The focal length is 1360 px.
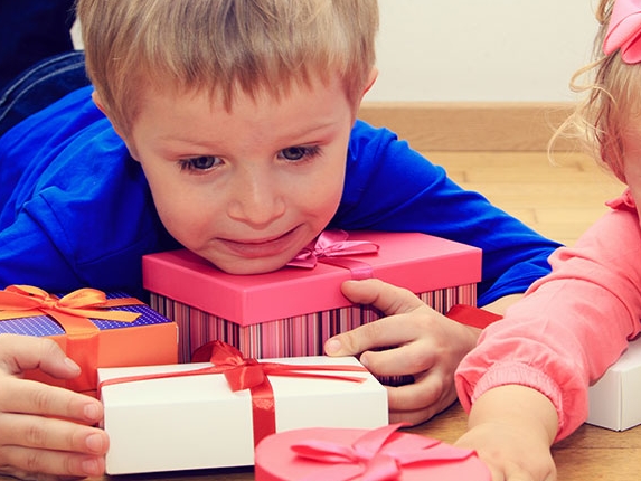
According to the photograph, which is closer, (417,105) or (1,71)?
(1,71)

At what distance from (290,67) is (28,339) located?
0.24m

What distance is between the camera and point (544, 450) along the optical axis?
768 mm

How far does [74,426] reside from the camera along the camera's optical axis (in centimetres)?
79

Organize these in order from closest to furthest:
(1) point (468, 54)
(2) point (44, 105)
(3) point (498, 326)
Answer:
(3) point (498, 326) < (2) point (44, 105) < (1) point (468, 54)

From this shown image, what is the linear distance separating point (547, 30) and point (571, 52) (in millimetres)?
53

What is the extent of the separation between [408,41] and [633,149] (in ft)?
4.39

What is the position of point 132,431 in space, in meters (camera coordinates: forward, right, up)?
(0.80, -0.11, -0.11)

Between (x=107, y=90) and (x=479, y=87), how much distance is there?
1338 millimetres

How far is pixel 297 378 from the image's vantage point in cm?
85

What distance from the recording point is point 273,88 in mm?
897

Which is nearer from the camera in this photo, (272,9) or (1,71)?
(272,9)

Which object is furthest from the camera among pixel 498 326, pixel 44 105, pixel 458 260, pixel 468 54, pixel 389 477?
pixel 468 54

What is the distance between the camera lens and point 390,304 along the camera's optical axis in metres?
0.97

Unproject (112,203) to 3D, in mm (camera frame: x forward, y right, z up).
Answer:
(1043, -155, 28)

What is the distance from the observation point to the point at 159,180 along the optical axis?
944 mm

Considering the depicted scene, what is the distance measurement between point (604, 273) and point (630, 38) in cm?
17

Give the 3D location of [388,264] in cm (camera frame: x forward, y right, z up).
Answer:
(100, 5, -2)

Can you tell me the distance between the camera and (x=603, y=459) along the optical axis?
0.83 m

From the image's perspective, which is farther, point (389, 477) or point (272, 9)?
point (272, 9)

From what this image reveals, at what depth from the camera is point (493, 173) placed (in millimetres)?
2032

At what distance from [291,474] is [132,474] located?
181 mm

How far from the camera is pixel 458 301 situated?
1.07 meters
